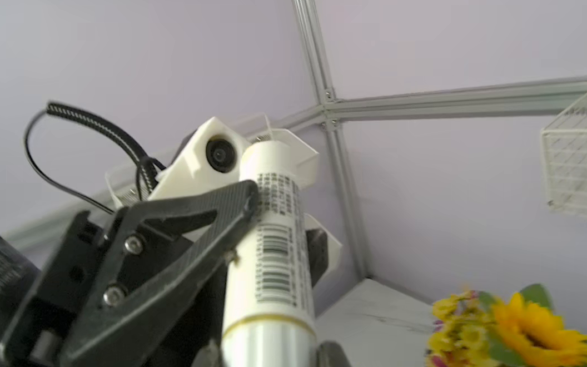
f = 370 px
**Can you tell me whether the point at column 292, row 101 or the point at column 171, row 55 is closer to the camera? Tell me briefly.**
The point at column 171, row 55, it seems.

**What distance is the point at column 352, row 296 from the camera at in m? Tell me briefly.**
Approximately 0.891 meters.

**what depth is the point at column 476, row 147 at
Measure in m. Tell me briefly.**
Estimated at 0.619 meters.

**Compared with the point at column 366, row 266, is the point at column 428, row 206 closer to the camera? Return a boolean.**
true

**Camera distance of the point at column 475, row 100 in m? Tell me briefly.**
It's 0.580 meters away.

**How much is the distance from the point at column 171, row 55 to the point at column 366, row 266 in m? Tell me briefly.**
Approximately 0.649 meters.

